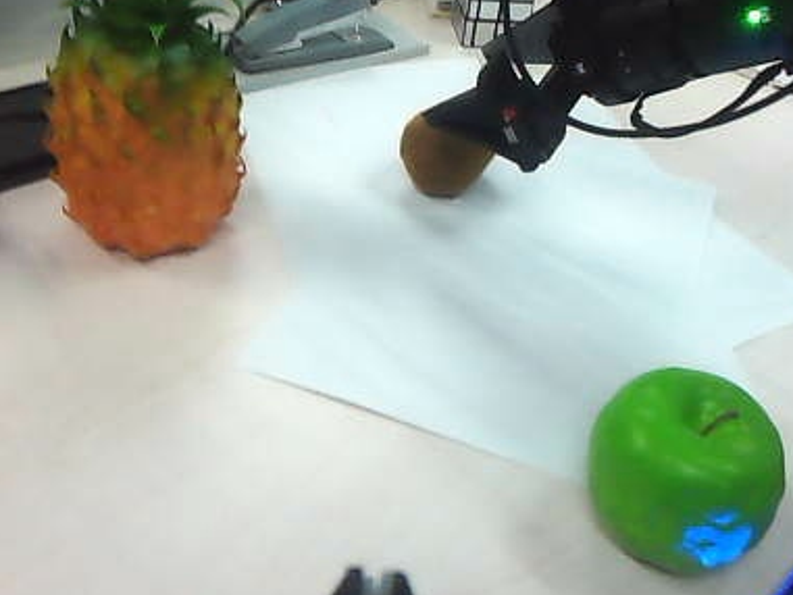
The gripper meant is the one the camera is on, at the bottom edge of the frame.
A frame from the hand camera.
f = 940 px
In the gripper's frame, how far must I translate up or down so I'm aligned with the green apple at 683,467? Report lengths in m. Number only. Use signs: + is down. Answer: 0.183
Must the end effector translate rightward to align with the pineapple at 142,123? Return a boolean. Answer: false
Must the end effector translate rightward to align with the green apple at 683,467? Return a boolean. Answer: true
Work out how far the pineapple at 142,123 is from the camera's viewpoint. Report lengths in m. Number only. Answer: 0.468
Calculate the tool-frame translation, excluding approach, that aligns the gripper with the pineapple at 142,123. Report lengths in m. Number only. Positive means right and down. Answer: [-0.155, 0.111]
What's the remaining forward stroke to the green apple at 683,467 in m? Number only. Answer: 0.205
